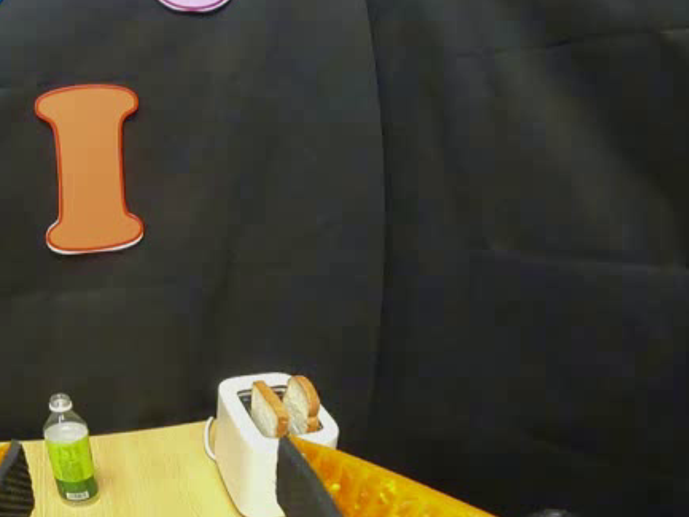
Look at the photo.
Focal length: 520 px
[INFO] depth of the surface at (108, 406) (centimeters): 84
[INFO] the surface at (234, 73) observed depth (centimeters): 84
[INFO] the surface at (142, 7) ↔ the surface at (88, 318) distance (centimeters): 63
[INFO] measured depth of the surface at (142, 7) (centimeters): 73
